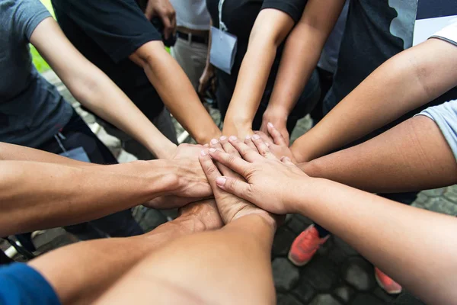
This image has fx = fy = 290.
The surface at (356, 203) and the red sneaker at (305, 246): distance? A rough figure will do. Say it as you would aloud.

Fifty-seven centimetres.

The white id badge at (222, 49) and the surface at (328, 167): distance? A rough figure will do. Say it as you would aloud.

Forty-five centimetres.

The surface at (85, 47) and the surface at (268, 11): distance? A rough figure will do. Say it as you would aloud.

Forty-nine centimetres.

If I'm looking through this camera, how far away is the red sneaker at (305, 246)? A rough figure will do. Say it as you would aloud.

Ninety-seven centimetres.

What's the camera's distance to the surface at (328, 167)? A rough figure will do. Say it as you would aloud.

Sixty centimetres.

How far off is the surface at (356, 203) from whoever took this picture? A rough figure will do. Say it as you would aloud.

Forty-five centimetres.

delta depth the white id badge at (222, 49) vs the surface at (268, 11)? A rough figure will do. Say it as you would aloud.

Eleven centimetres.

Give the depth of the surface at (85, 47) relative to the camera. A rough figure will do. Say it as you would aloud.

Seventy-seven centimetres.

